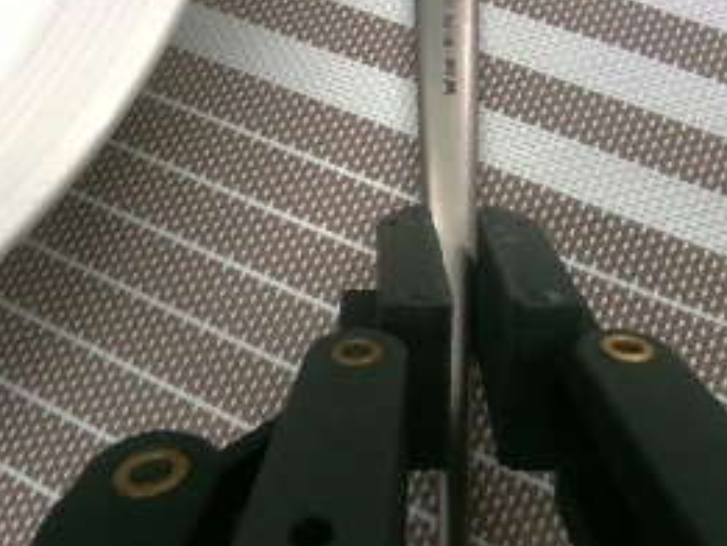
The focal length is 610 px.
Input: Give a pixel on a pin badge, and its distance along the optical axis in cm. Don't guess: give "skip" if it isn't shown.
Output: skip
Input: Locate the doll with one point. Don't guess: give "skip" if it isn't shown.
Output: skip
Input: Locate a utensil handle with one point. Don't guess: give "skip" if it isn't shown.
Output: (x=444, y=107)
